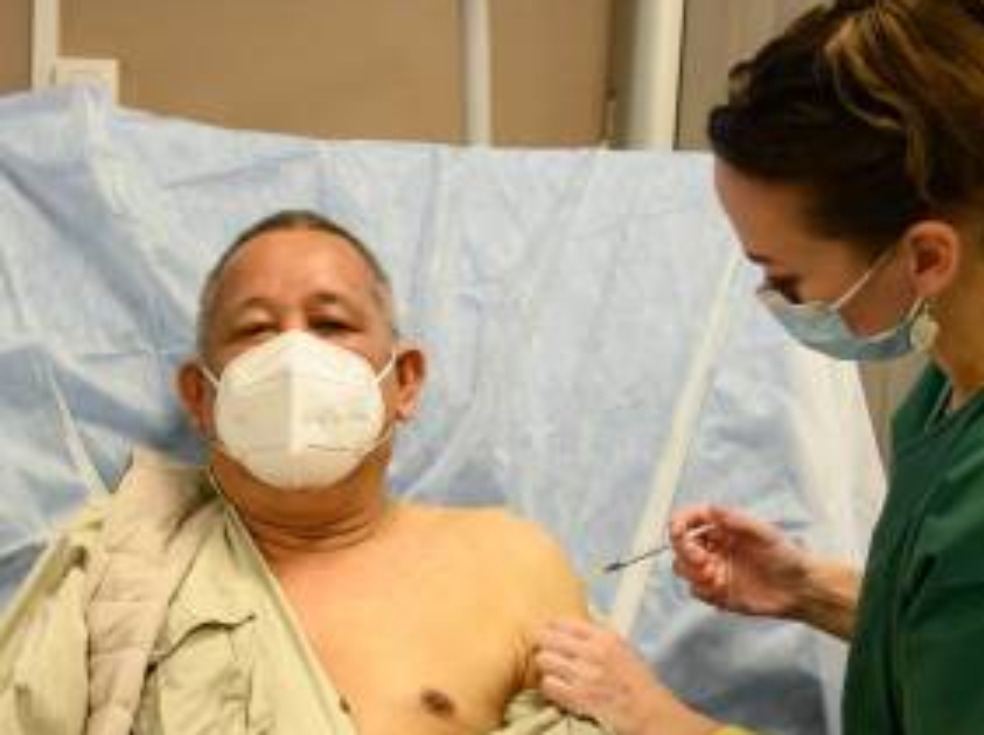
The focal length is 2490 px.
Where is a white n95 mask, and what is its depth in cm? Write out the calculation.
Pixel: (299, 411)
Opposite edges: (218, 407), (386, 414)
Apparent size = sqrt((386 - 218)^2 + (414 - 407)^2) = 168 px
True size: about 14.1 cm
Depth = focal length * true size / apparent size = 2490 * 14.1 / 168 = 209.0 cm
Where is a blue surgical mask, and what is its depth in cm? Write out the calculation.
Pixel: (842, 334)
Opposite edges: (761, 302), (936, 334)
Apparent size = sqrt((936 - 761)^2 + (334 - 302)^2) = 178 px
True size: about 13.3 cm
Depth = focal length * true size / apparent size = 2490 * 13.3 / 178 = 186.1 cm
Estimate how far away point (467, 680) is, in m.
2.098
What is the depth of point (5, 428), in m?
2.345
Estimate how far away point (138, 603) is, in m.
2.087
